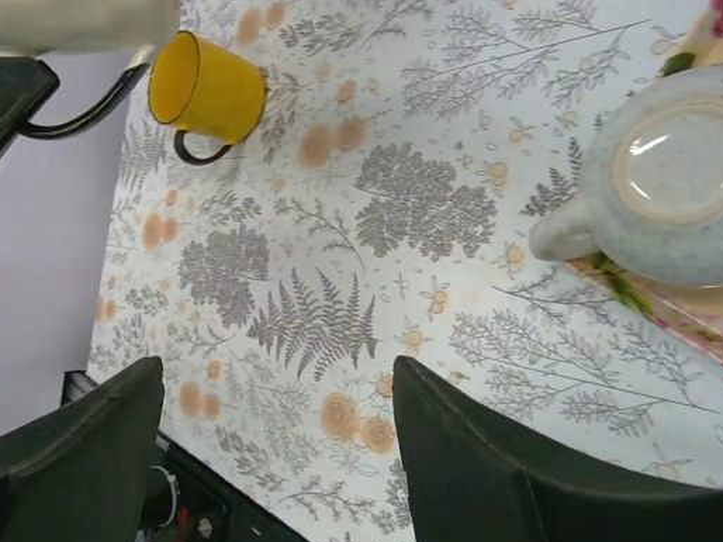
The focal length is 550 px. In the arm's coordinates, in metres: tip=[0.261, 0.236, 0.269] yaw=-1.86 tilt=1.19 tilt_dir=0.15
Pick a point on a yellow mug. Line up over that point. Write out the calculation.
Yellow mug: pixel (204, 90)
Going straight down, the gripper lands at: (598, 368)
Error right in the picture: about -0.280 m
Error up in the picture: about 0.250 m
Picture right, in the arm's axes = (cos(yaw), sin(yaw)) = (cos(-1.86), sin(-1.86)) = (-0.285, -0.958)
Picture up, in the arm's axes = (-sin(yaw), cos(yaw)) = (0.958, -0.285)
Move = error right * picture right + error up * picture up = -0.280 * (-0.285, -0.958) + 0.250 * (0.958, -0.285) = (0.319, 0.197) m
New position = tip + move = (0.261, 0.236) + (0.319, 0.197) = (0.580, 0.433) m
Distance to move = sqrt(0.319^2 + 0.197^2) = 0.375 m
Lined up before the move (within 0.02 m)? 0.375 >= 0.02, so no
